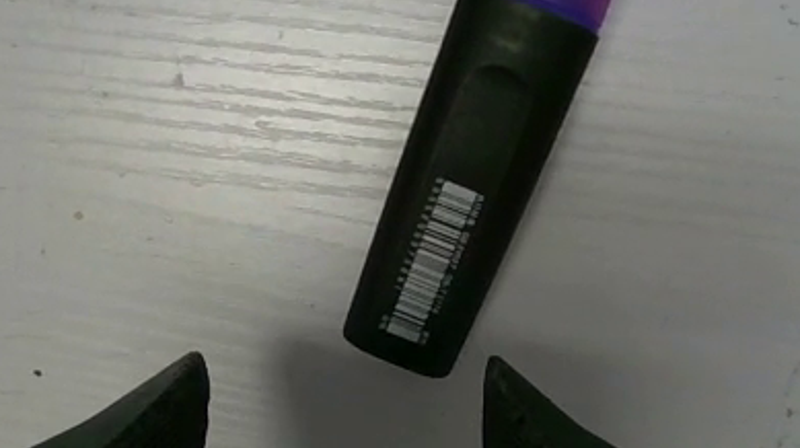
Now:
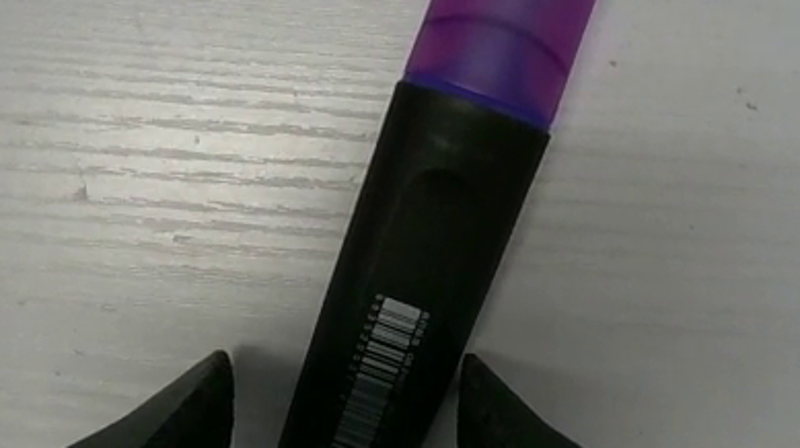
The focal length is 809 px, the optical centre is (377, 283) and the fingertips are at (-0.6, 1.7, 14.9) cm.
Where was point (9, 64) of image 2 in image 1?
out of view
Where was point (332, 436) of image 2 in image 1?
[394, 306]
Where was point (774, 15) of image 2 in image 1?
out of view
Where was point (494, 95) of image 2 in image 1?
out of view
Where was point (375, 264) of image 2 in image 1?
[437, 150]
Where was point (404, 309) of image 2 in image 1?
[461, 192]
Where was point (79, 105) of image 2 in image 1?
[179, 0]
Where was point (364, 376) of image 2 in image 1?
[424, 252]
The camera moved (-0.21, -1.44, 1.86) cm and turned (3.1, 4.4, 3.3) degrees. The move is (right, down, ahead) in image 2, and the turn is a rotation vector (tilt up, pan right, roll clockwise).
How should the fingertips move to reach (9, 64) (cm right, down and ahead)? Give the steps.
Match in image 1: out of view, so can't triangulate
Depth by eye: about 15.0 cm
Right of the camera = (x - centre x) * depth / focal length = (9 - 377) * 15.0 / 809 = -6.8 cm
Down from the camera = (y - centre y) * depth / focal length = (64 - 283) * 15.0 / 809 = -4.1 cm
From the fingertips = (right, down, depth) - fingertips = (-6.8, -4.1, 15.0) - (-0.6, 1.7, 14.9) = (-6.2, -5.8, 0.1) cm
Would the fingertips close on that exact spot? no
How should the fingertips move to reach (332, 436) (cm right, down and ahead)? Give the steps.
Match in image 1: (394, 306)
Lens distortion: small
With the camera's turn undone = (394, 306) rotated by (-3.1, -4.4, -3.3) degrees = (334, 351)
Shift in y = 351 - 436 = -85 px
Pixels from centre = 351 - 283 = 68 px
Depth = (focal length * move down - pixels from centre * move ahead) / shift = (809 * (-1.44) - 68 * 1.86) / (-85) = (-1164.96 - 126.48) / (-85) = -1291.44 / (-85) = 15.2 cm
Right of the camera = (x - centre x) * depth / focal length = (332 - 377) * 15.2 / 809 = -0.8 cm
Down from the camera = (y - centre y) * depth / focal length = (436 - 283) * 15.2 / 809 = 2.9 cm
From the fingertips = (right, down, depth) - fingertips = (-0.8, 2.9, 15.2) - (-0.6, 1.7, 14.9) = (-0.2, 1.2, 0.3) cm
Would the fingertips close on that exact spot? yes
